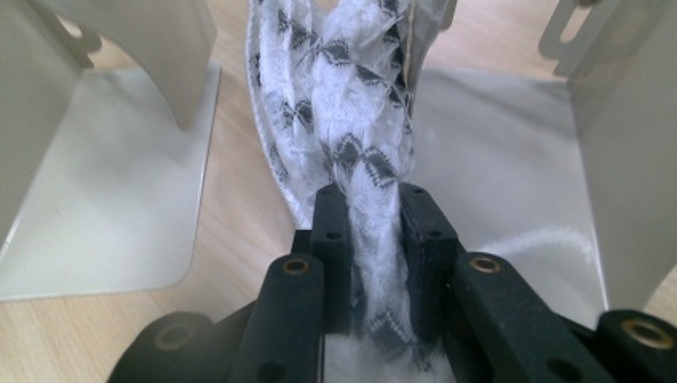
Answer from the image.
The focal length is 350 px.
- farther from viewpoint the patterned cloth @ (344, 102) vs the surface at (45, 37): surface at (45, 37)
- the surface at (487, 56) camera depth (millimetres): 200
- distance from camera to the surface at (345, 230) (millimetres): 79
